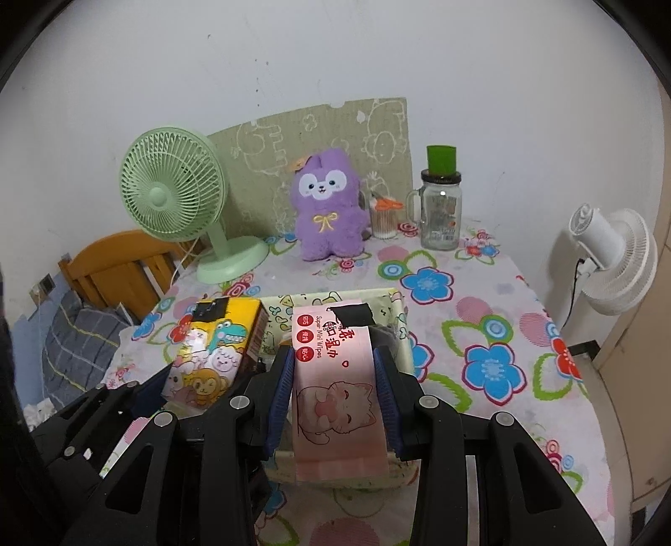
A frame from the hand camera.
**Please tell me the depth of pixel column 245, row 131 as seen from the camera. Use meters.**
It's roughly 0.475 m from the lens.

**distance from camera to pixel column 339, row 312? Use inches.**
5.5 in from the camera.

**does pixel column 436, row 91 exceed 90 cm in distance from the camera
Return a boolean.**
False

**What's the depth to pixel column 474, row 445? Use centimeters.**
That's 6.3 cm.

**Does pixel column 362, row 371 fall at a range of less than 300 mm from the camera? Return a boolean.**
True

